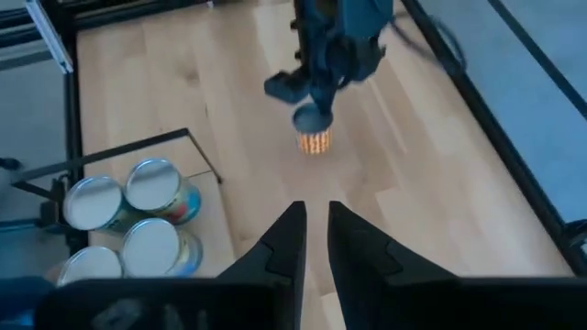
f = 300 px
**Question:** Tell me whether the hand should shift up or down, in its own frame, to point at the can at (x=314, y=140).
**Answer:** To aim directly at the can at (x=314, y=140), the end effector must shift, in its own frame, down.

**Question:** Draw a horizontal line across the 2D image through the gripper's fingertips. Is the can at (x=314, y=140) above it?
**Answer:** Yes.

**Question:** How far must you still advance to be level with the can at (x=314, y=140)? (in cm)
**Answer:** The forward offset of the can at (x=314, y=140) from the gripper's fingertips along the gripper's pointing direction is 37.5 cm.

